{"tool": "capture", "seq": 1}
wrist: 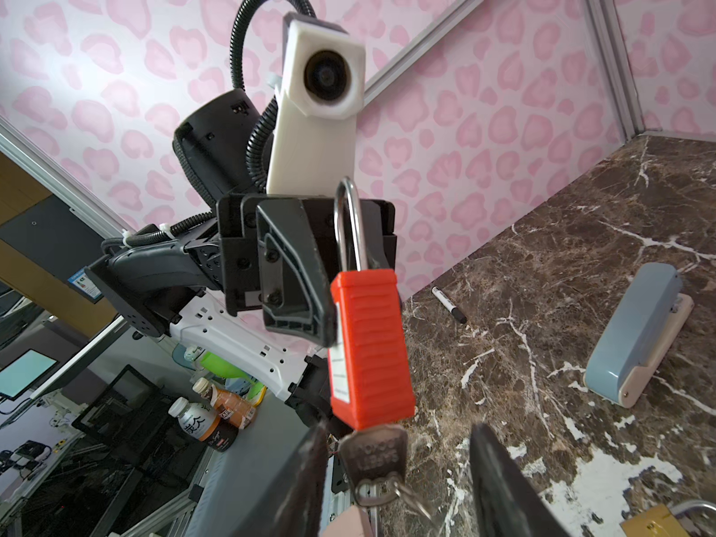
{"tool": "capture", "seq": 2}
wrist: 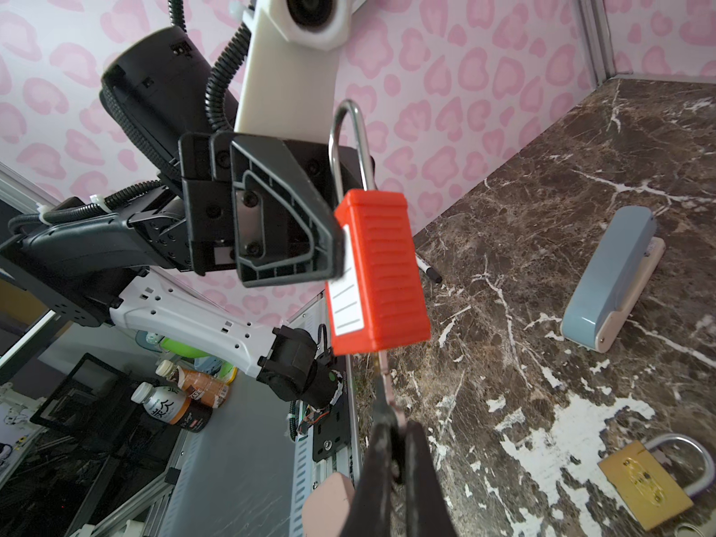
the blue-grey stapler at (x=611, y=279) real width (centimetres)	7
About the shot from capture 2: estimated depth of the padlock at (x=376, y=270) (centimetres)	9
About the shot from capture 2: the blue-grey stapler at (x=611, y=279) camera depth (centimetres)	31
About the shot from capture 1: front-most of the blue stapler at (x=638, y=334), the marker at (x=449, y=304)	blue stapler
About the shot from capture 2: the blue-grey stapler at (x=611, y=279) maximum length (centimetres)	15
